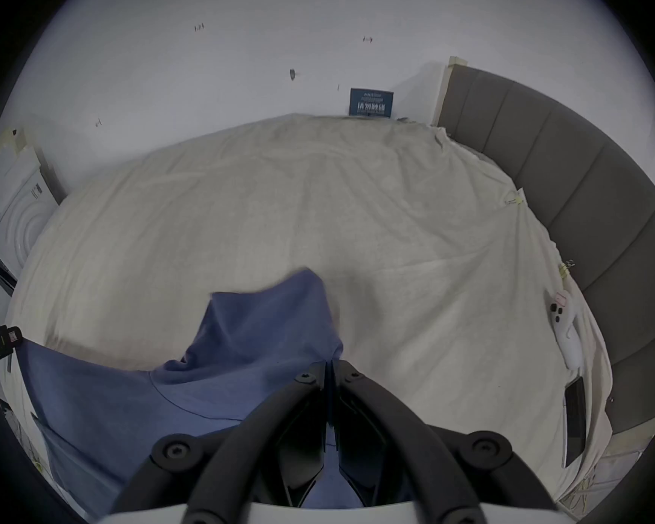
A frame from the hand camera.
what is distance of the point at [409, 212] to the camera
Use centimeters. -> 32.5 cm
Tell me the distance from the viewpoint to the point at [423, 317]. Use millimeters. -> 225 mm
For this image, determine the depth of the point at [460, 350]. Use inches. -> 7.9 in
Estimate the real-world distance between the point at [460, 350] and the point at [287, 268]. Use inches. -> 9.1 in
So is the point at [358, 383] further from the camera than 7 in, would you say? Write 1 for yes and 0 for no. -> 0
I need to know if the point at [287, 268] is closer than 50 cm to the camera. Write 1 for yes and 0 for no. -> 1
